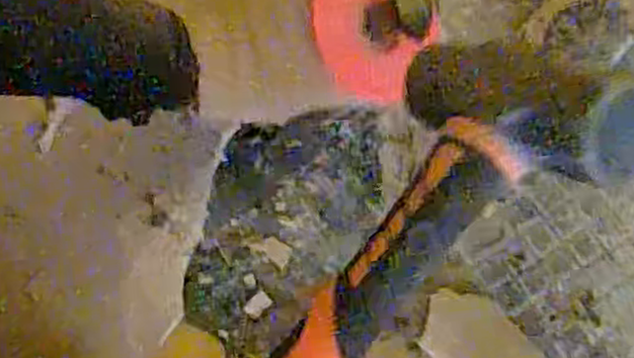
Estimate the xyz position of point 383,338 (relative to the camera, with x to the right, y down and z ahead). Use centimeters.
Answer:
(3.7, 8.9, 42.0)

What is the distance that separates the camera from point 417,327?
42.3 centimetres

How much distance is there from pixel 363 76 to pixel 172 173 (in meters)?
0.132

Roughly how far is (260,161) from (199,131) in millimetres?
41

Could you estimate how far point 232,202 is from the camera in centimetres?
45.7

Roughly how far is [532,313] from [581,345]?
3.1 cm

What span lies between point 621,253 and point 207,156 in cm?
25.2

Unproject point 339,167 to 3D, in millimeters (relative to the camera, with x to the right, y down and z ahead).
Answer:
(14, -7, 459)

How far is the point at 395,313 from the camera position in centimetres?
42.4

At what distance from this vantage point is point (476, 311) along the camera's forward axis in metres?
0.426

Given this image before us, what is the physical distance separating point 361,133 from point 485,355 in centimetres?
14.9

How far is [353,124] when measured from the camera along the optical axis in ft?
1.507

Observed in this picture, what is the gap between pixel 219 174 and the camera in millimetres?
459

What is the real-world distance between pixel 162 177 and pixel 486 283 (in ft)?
0.663

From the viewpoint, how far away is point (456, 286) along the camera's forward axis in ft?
1.409

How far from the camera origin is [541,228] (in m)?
0.435

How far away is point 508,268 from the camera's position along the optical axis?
0.431 m

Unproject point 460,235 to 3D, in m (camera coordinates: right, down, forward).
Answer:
(0.084, 0.033, 0.434)
